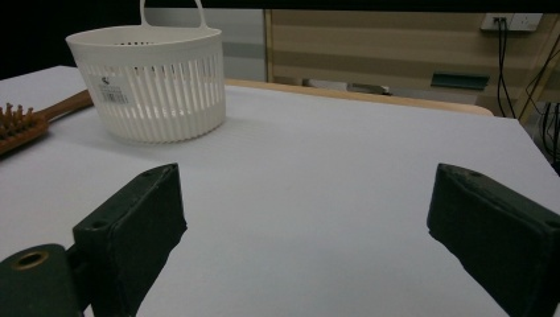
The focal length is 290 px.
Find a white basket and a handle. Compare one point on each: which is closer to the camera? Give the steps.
White basket: at (151, 68), depth ≈ 25.8 cm
Handle: at (78, 102), depth ≈ 38.1 cm
Comparison: 25.8 < 38.1
Closer: white basket
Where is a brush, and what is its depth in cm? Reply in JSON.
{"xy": [24, 123], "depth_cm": 29.8}
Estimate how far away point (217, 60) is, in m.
0.299
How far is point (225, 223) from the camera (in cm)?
20.2
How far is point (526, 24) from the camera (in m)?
1.047
